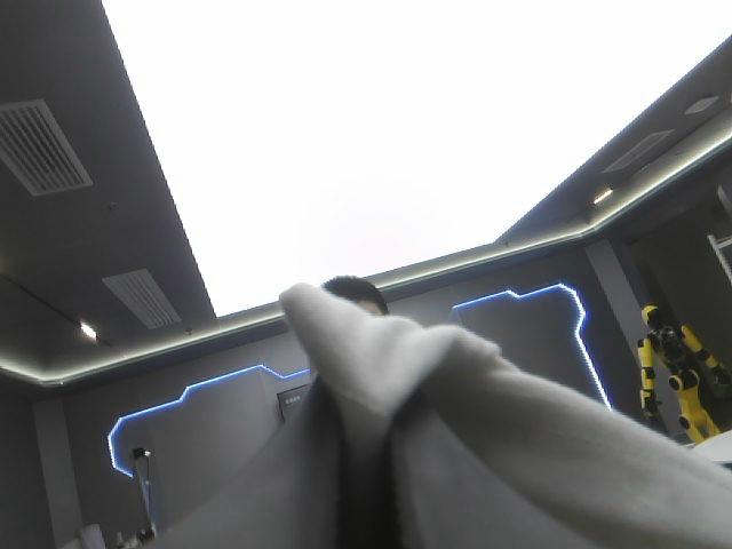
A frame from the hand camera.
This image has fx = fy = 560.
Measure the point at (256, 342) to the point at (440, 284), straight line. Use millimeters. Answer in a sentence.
The direct distance between the point at (256, 342) and the point at (440, 284) works out to 1903 mm.
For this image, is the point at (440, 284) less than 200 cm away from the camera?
nope
